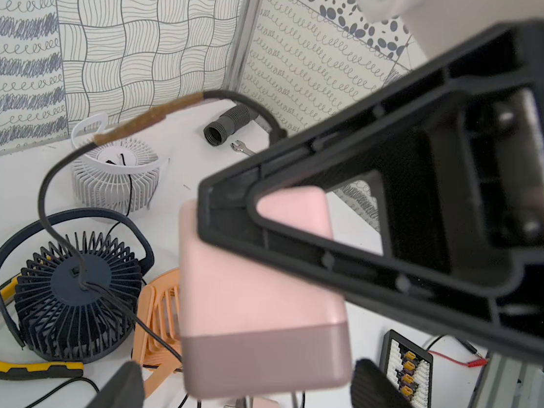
**Should the jaws be shifted right to match up with the dark fan located at (77,292)?**
No.

**what sideways move puts the gripper in line with the pink plug located at (258,303)? (in metres)**
Right by 0.002 m.

**The dark fan located at (77,292) — how far ahead of the fingertips along the approach axis? (in metres)**
0.206 m.

**The pink plug located at (258,303) — depth? (in metres)**
0.079 m.

